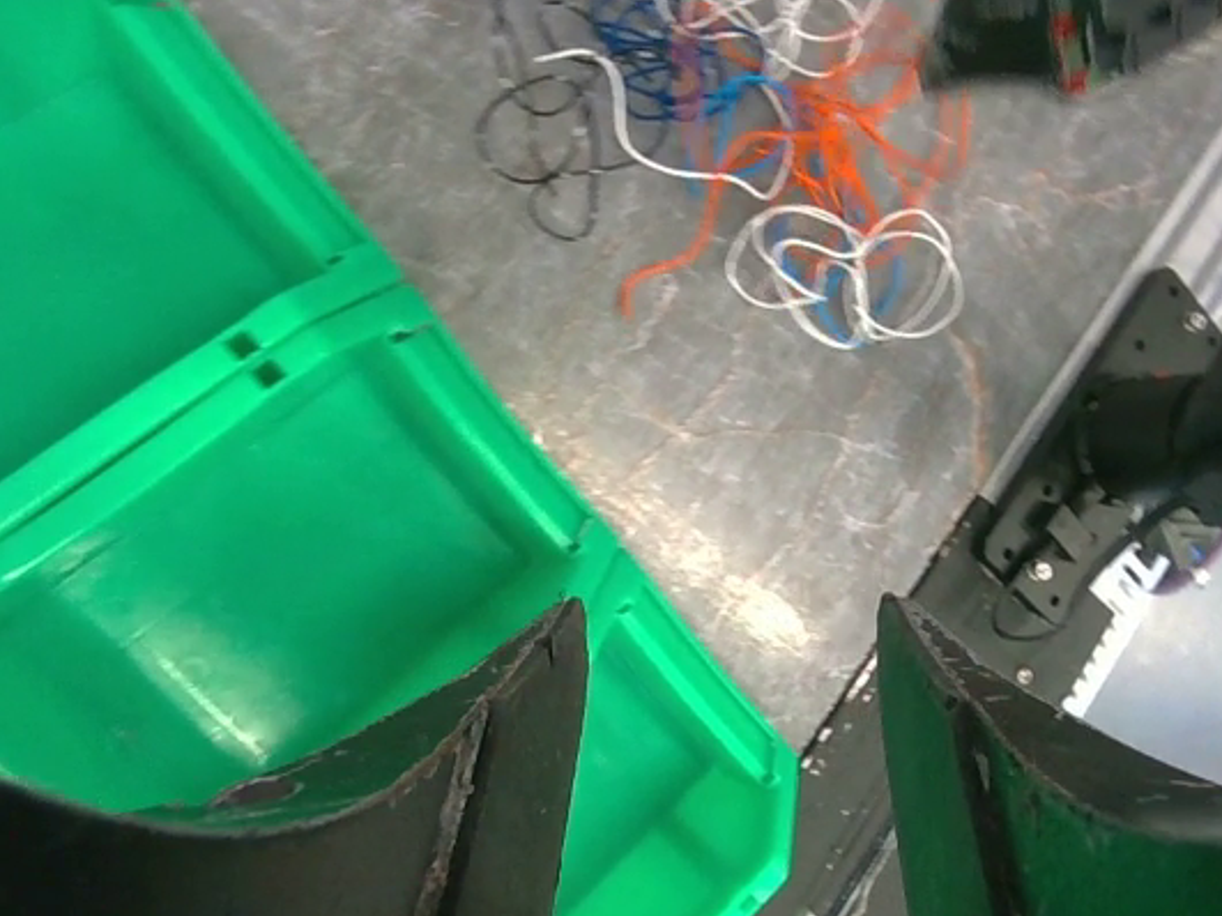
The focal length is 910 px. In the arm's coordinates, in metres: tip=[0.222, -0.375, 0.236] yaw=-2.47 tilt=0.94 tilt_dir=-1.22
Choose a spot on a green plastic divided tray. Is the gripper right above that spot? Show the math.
Green plastic divided tray: pixel (275, 516)
Going straight down, the gripper lands at: (507, 558)
Error right in the picture ≈ -0.082 m
Error up in the picture ≈ 0.018 m
Picture right, in the arm's axes = (cos(yaw), sin(yaw)) = (cos(-2.47), sin(-2.47)) = (-0.783, -0.622)
Picture up, in the arm's axes = (-sin(yaw), cos(yaw)) = (0.622, -0.783)
Move = error right · picture right + error up · picture up = -0.082 · (-0.783, -0.622) + 0.018 · (0.622, -0.783) = (0.075, 0.037) m
Target = tip + move = (0.222, -0.375) + (0.075, 0.037) = (0.297, -0.338) m
Length of the move = √(0.075² + 0.037²) = 0.084 m
Lined up (within 0.02 m)? 0.084 ≥ 0.02, so no
